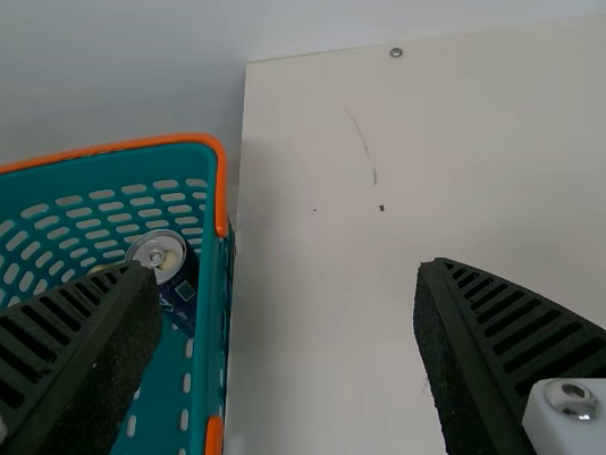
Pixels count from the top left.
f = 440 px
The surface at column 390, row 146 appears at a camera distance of 41.7 cm.
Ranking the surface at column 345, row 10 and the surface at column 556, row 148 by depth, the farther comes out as the surface at column 345, row 10.
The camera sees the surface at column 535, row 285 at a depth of 32.4 cm.
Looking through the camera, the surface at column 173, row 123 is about 59.1 cm away.
